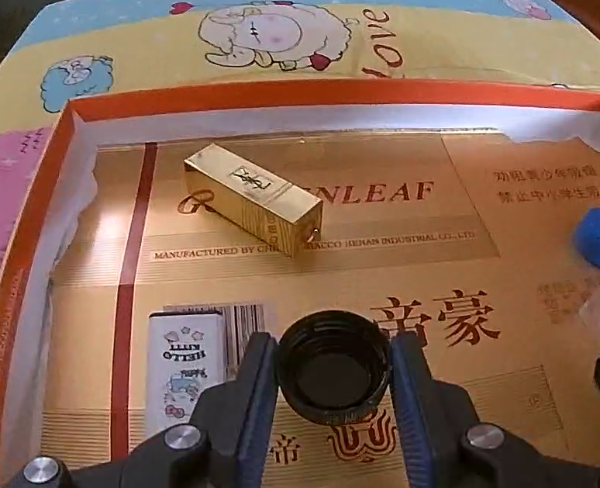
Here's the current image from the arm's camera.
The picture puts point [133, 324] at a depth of 16.1 cm.
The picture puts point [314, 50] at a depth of 29.6 cm.
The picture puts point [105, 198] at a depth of 20.2 cm.
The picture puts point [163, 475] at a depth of 7.0 cm.
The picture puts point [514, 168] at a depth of 22.1 cm.
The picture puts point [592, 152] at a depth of 23.1 cm.
